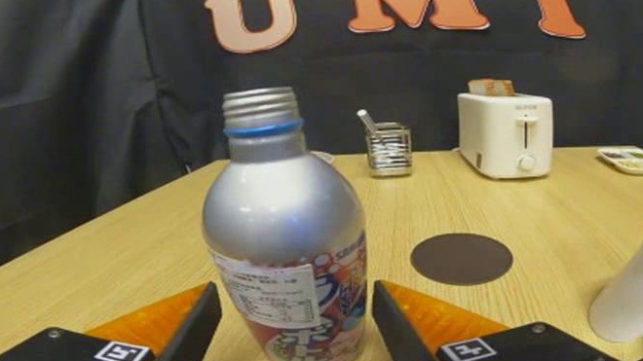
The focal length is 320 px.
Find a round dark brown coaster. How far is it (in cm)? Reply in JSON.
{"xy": [461, 258], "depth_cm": 25.0}
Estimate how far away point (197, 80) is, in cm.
103.2
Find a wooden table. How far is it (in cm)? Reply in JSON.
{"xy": [161, 243], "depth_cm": 39.0}
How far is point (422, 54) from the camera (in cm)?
70.7
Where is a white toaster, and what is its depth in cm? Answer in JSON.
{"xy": [505, 133], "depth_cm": 38.6}
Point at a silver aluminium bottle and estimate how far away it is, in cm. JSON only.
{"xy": [285, 224], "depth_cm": 10.8}
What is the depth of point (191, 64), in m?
1.019
